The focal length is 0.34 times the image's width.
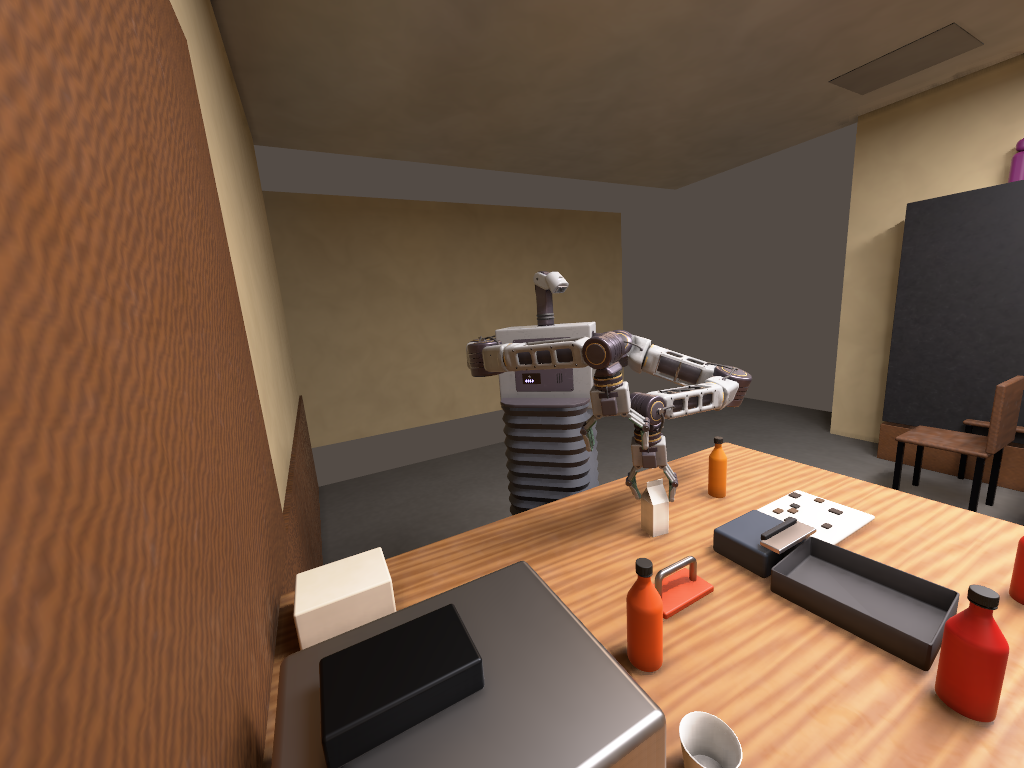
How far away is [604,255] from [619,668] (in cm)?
636.5

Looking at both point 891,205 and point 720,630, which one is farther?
point 891,205

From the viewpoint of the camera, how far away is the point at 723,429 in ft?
13.656

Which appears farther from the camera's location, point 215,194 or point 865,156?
point 865,156

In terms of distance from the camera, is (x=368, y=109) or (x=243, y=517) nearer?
(x=243, y=517)

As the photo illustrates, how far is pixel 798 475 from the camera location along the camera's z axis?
123.1 cm

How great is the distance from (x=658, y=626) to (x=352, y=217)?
16.175 ft

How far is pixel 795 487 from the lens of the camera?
1.158 m

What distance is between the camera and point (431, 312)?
5.005 metres

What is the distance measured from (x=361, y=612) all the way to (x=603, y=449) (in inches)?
131.87

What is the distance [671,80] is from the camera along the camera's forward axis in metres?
2.540

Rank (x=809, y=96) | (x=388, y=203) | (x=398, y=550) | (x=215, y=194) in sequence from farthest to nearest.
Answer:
(x=388, y=203), (x=809, y=96), (x=398, y=550), (x=215, y=194)

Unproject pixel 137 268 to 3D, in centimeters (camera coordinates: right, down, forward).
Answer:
(-38.7, -11.9, 39.6)

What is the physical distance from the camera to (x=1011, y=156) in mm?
2631

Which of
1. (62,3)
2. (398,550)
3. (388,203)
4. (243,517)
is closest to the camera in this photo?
(62,3)

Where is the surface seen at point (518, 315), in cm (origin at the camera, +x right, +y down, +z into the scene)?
(9.5, -100.1, 560.1)

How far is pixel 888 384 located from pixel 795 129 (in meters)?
2.383

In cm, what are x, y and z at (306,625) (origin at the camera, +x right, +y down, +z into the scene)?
(-36.8, 43.2, 68.6)

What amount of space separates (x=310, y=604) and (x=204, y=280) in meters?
0.603

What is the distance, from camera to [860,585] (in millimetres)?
758

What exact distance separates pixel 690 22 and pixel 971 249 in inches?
97.16

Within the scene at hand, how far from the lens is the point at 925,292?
2828 mm

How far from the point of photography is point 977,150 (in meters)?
2.755
